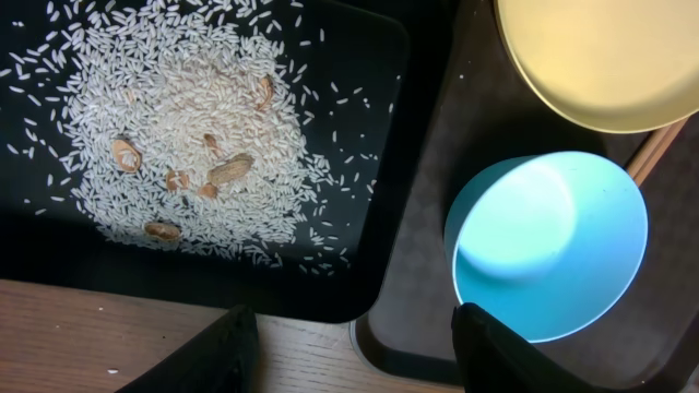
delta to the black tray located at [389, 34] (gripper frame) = 2.2 centimeters right, 6.7 centimeters up, 15.3 centimeters forward
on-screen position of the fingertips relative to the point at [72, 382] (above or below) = above
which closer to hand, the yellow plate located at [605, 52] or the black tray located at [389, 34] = the black tray
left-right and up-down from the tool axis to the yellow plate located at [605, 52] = 16.0 centimeters right, 5.7 centimeters up
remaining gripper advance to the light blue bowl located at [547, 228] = 14.2 centimeters
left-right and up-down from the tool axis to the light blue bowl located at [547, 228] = 13.8 centimeters right, 5.7 centimeters down
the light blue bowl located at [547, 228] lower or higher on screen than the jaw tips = higher
